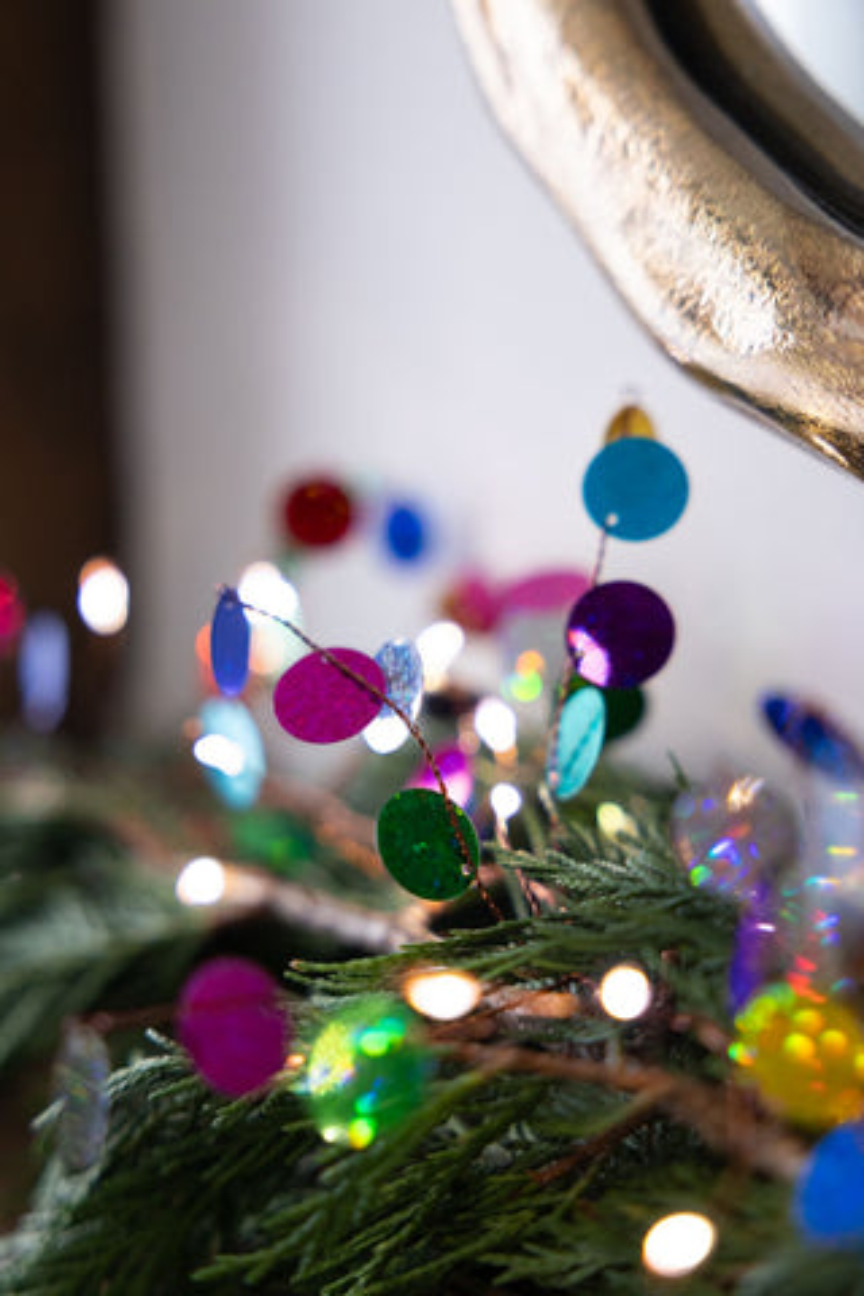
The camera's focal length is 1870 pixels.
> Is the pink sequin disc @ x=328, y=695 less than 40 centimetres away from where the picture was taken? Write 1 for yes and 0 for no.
1
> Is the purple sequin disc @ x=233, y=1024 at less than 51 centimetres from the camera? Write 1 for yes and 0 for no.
1
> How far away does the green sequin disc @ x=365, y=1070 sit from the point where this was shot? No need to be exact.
around 25 centimetres
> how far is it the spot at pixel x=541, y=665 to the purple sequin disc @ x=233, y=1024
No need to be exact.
around 13 centimetres
